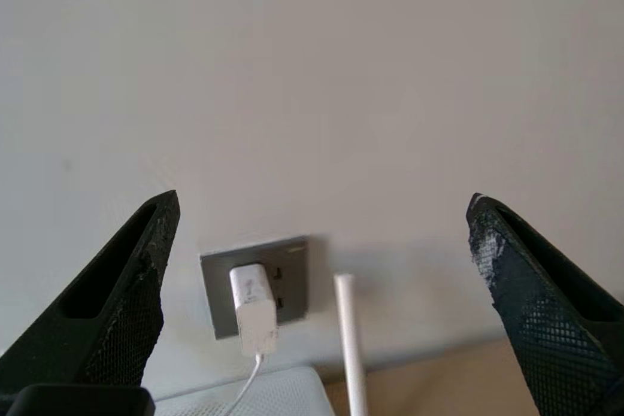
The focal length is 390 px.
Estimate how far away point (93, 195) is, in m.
0.27
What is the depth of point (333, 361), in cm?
40.4
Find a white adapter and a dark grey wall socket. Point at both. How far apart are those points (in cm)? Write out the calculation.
White adapter: at (252, 297), depth ≈ 29.6 cm
Dark grey wall socket: at (281, 254), depth ≈ 32.3 cm
Offset across the image ≈ 3.8 cm
Depth offset = 32.3 - 29.6 = 2.7 cm
Distance = √(offset across the image² + depth offset²) = √(3.8² + 2.7²) = 4.7 cm
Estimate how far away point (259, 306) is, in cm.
29.6
